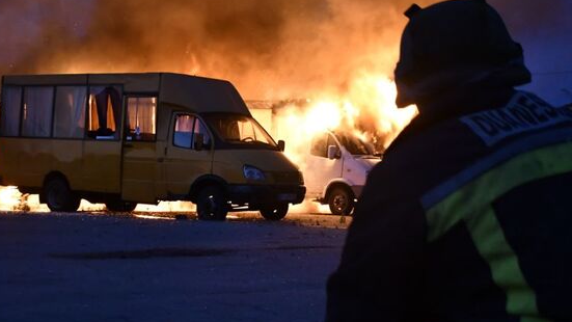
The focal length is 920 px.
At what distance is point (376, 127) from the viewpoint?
21.6 meters

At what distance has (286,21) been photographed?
2689cm

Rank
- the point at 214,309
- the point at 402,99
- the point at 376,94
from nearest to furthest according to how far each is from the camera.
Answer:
the point at 402,99
the point at 214,309
the point at 376,94

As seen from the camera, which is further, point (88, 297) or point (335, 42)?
point (335, 42)

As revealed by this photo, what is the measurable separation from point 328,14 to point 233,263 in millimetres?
16643

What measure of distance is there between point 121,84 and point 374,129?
21.9ft

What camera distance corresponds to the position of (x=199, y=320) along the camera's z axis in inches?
261

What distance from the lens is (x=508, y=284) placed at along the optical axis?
1.69 m

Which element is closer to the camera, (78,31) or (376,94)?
(376,94)

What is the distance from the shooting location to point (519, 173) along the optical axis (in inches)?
69.0

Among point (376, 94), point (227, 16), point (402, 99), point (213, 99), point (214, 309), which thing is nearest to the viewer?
point (402, 99)

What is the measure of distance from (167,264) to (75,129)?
9223 millimetres

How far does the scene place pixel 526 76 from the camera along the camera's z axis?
202 centimetres

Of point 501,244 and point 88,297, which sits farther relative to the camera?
point 88,297

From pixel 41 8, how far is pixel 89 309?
27.1 m

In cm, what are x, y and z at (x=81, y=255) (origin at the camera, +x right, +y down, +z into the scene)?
(-222, 102, 991)

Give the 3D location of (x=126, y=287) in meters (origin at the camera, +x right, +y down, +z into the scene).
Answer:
(-1.39, 1.10, 7.95)

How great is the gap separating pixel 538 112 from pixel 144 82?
15.4 meters

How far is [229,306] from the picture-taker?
720cm

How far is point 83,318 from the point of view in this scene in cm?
655

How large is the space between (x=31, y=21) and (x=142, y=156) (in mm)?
17630

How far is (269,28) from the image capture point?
27281 mm

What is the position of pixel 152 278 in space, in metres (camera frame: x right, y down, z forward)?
(-1.24, 1.09, 8.46)
